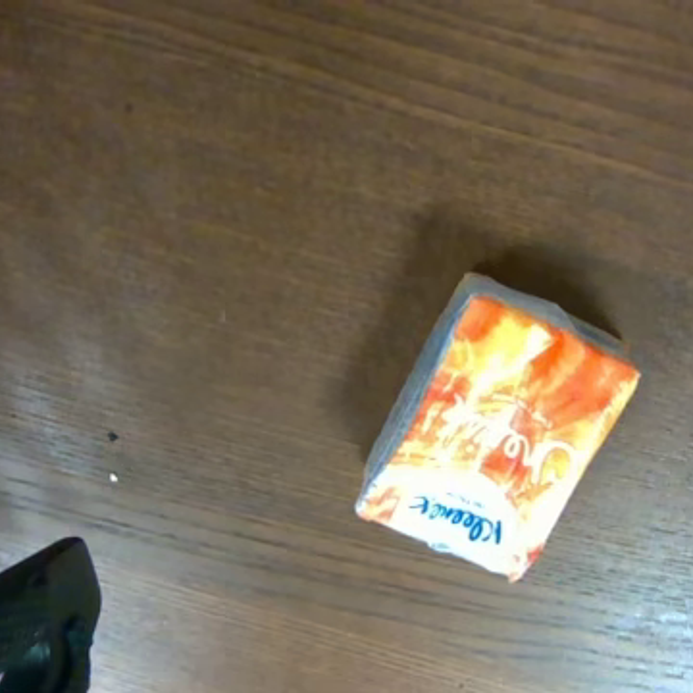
Prompt: Give me the fingertip distance to the small orange packet. (Unit: centimetres) Round it. Just the number.
Response: 8

